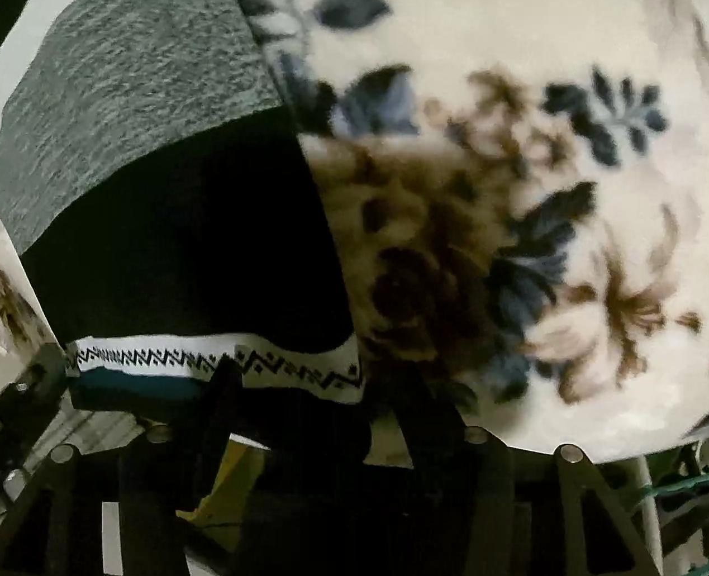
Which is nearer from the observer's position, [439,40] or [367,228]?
[439,40]

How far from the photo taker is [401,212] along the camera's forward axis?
0.138 metres

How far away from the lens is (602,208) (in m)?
0.110

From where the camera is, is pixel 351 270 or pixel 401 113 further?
pixel 351 270

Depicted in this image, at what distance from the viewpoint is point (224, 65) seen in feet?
0.387

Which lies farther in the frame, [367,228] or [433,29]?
[367,228]

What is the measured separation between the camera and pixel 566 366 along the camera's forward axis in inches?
5.62

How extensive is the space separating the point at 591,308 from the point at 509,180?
0.069m

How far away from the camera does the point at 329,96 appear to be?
0.122m

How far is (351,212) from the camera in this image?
14.4 cm

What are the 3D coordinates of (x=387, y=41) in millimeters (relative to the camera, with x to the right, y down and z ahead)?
(15, -92, 105)

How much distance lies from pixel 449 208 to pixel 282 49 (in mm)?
95

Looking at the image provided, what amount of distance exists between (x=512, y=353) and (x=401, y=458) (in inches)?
4.39

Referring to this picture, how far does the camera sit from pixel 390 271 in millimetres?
152

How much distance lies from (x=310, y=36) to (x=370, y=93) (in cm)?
3.5

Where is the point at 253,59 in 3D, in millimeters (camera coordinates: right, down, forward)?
(-40, -96, 117)

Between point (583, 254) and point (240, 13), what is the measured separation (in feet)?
0.574

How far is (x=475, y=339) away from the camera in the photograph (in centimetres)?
15.3

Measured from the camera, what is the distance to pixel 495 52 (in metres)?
0.096

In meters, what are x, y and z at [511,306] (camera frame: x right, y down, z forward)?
(0.070, 0.009, 0.141)

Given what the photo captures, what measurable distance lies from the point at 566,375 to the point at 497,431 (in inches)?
2.05
